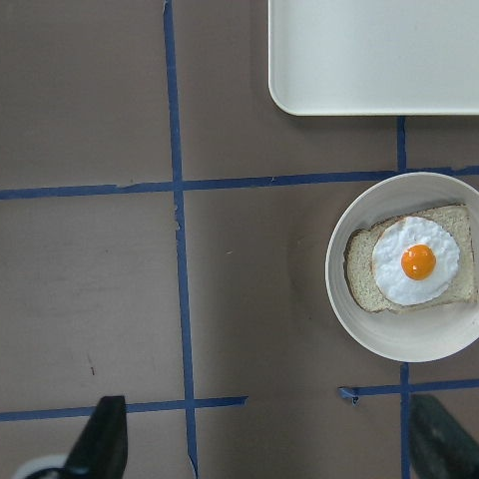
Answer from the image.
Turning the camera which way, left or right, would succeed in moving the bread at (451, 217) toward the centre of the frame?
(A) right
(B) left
A

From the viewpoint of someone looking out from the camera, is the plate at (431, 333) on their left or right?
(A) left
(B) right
B

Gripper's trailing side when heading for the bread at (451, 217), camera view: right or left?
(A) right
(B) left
B

